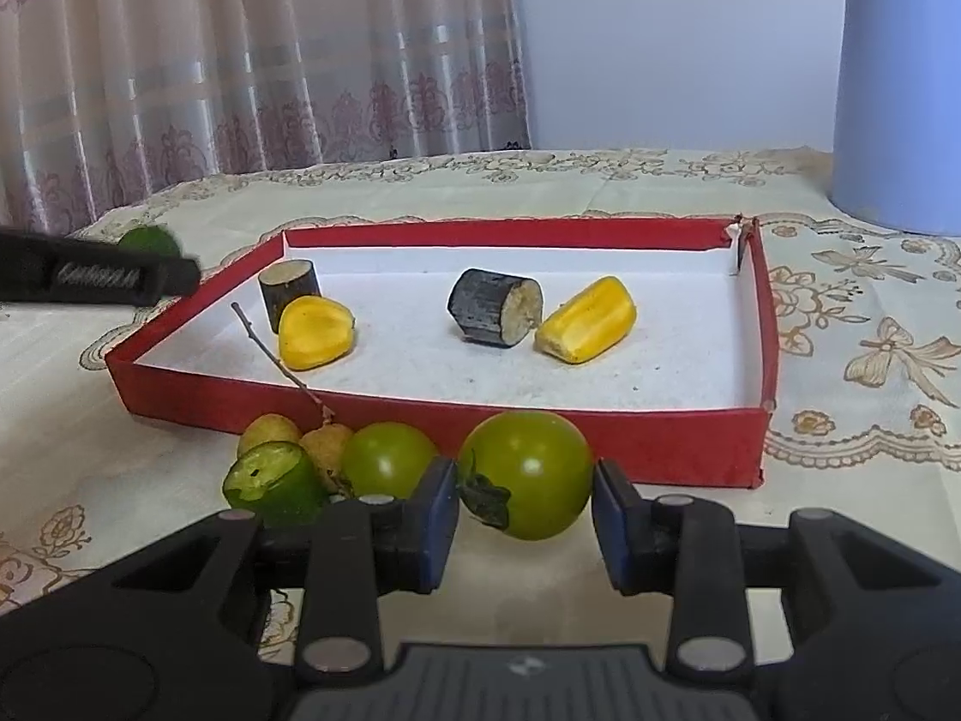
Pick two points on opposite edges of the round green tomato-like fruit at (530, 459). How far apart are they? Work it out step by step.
Real size ≈ 2.9 cm
Edges: (499, 529), (552, 413)
Size in the image = √((552 - 499)² + (529 - 413)²) = 128 px
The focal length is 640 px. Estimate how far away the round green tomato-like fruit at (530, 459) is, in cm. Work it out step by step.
Depth = focal length · real size / size in the image = 640 · 2.9 / 128 = 14.5 cm
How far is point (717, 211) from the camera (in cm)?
48.9
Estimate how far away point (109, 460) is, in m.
0.260
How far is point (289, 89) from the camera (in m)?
1.092
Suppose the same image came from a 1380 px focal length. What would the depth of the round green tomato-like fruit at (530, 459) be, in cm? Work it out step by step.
Depth = focal length · real size / size in the image = 1380 · 2.9 / 128 = 31.3 cm
